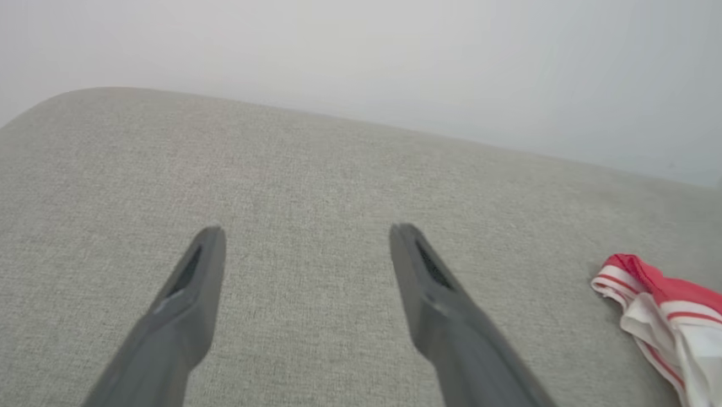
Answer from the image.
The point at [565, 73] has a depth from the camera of 0.62 m.
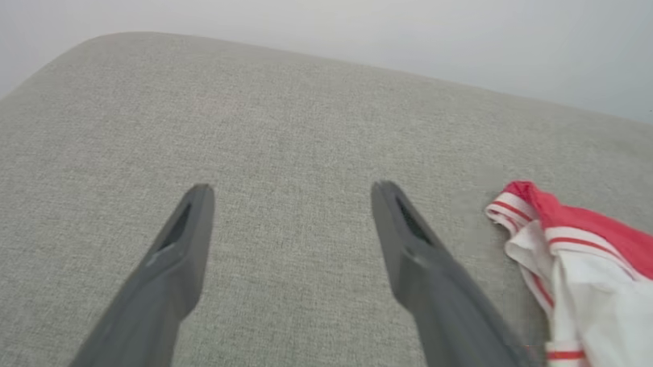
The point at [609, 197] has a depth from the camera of 0.32 m.
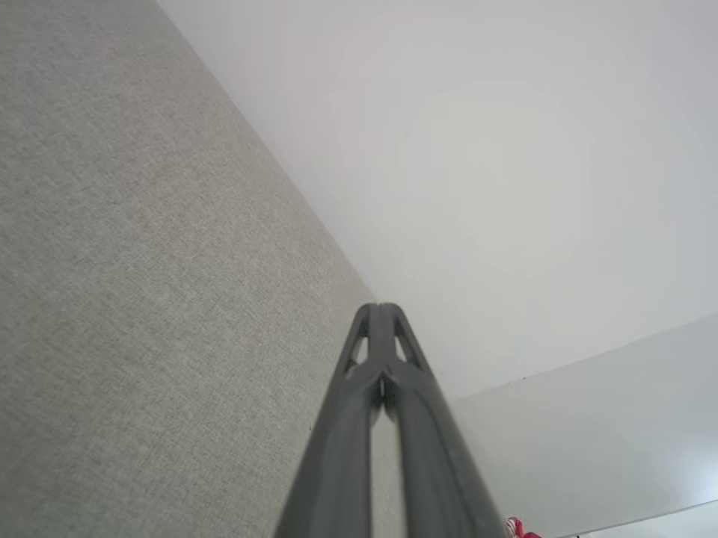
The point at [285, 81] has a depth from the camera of 0.52 m.
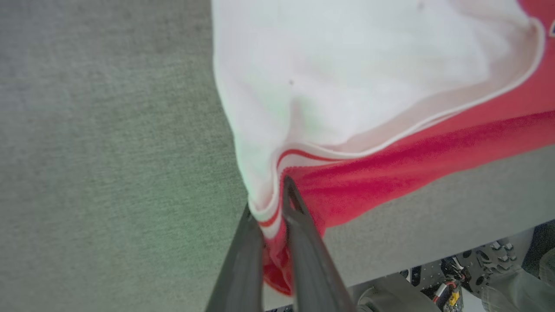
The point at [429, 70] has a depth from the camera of 0.10 m.
